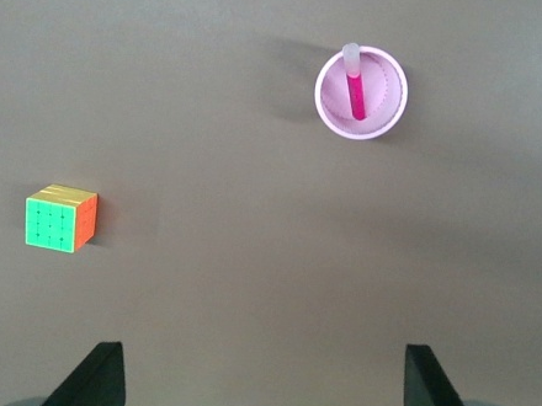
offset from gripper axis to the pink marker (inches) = right 2.5 and up 6.7
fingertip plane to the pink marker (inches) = 11.6
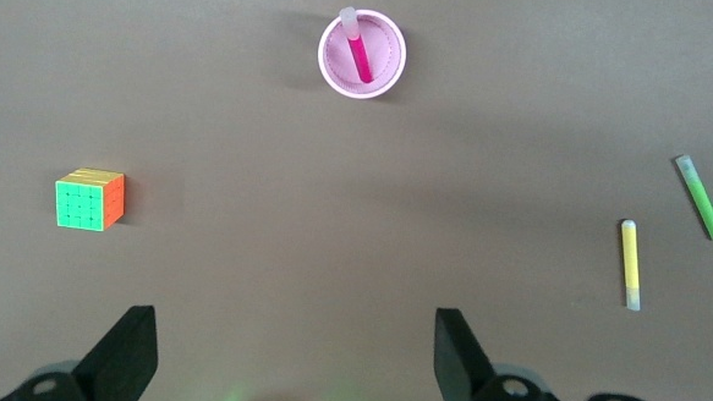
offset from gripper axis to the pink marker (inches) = right 1.3 and up 6.9
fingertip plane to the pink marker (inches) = 12.4
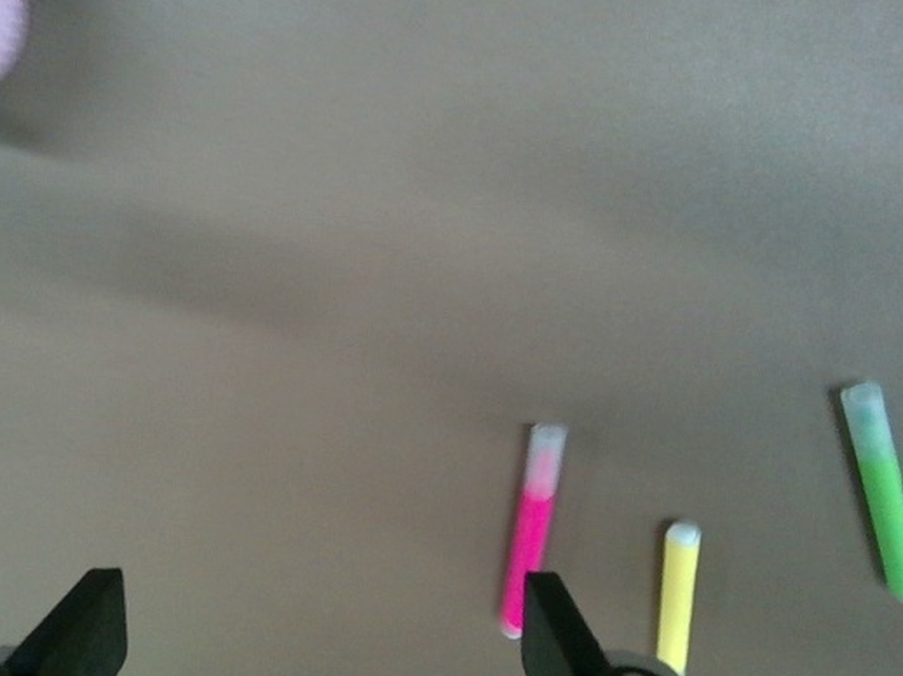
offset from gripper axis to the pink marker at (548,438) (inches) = right 3.8 and up 0.4
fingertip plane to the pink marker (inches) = 6.3
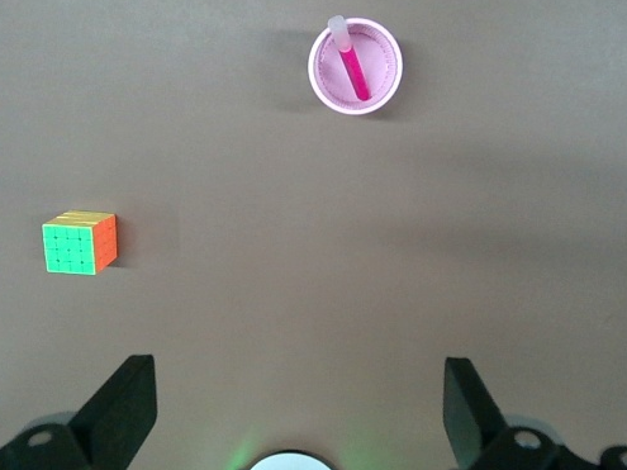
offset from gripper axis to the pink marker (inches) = right 0.6 and up 7.8
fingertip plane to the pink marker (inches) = 11.8
